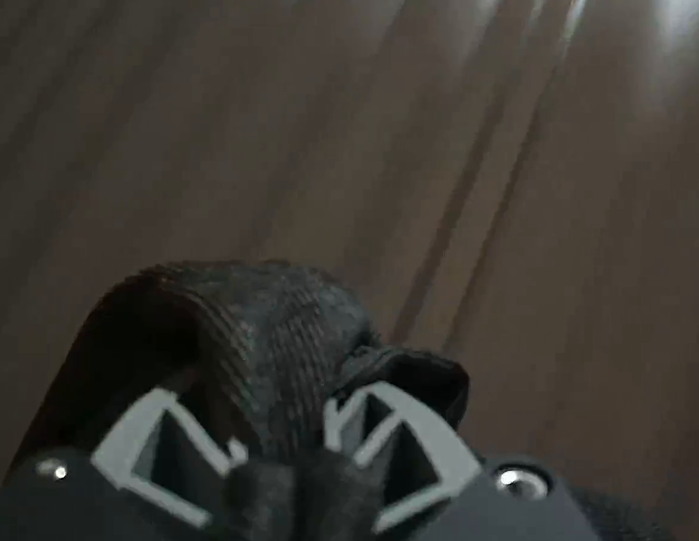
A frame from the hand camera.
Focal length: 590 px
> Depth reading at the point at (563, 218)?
41.8 inches
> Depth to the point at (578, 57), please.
44.8 inches
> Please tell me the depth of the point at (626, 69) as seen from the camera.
44.5 inches
